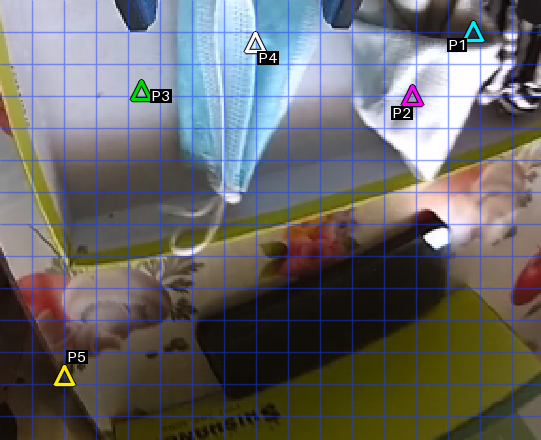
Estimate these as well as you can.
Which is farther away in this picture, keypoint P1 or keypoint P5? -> keypoint P5
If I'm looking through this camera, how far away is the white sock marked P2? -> 16.1 cm
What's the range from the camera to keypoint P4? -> 14.7 cm
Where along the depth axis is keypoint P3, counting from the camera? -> 17.6 cm
